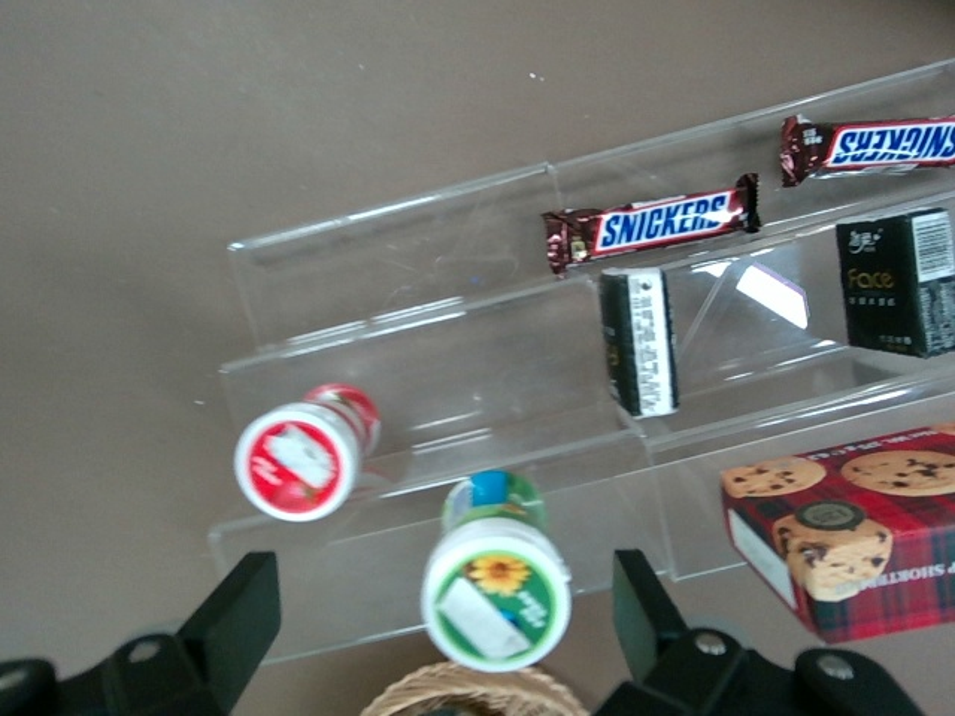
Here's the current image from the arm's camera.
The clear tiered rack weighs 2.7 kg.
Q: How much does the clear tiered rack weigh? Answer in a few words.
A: It weighs 2.7 kg.
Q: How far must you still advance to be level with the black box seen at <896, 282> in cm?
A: 14.5
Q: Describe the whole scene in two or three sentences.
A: A clear plastic tiered rack holds two candy bars, two dark boxes and two white-lidded containers, with a red plaid cookie box at the right. The background is a plain grey-brown surface. Two black gripper fingers reach in from the bottom, with part of a woven item between them.
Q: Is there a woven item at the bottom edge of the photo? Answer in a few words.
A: Yes, there is.
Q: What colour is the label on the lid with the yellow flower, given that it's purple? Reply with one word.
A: Green
